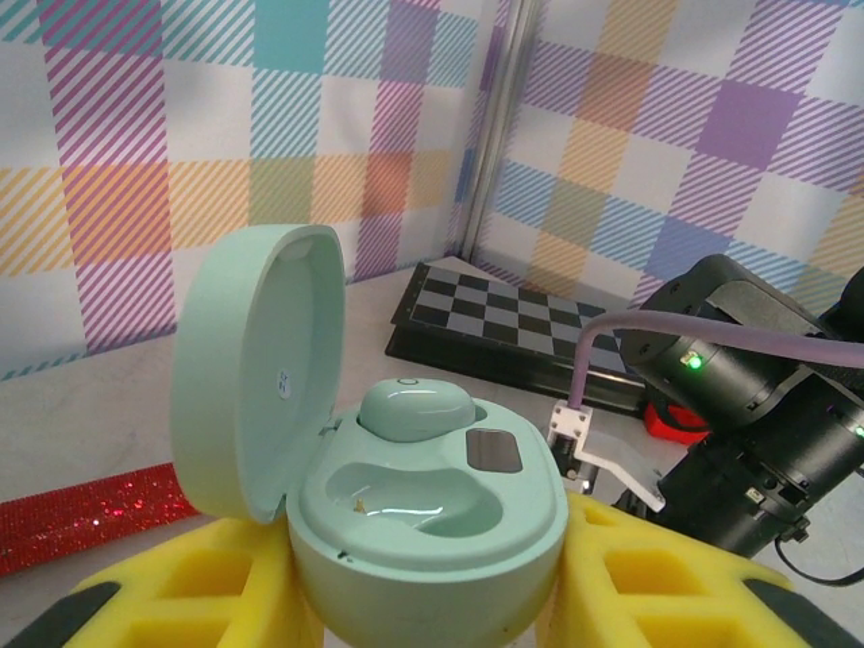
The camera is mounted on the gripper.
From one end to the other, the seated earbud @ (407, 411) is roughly 2.0 cm.
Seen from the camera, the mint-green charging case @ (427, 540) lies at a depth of 6.2 cm.
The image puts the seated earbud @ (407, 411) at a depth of 8.8 cm.
